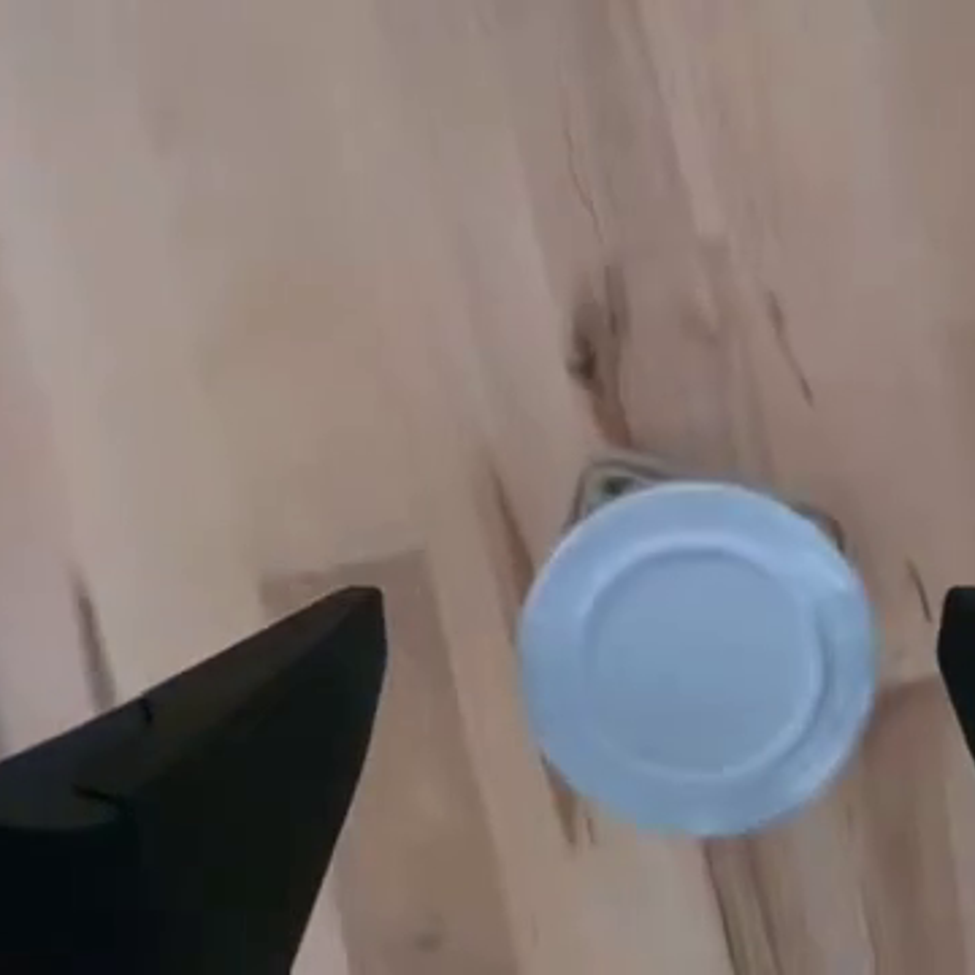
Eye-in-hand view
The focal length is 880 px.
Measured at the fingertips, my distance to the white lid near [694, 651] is 0.004 metres.
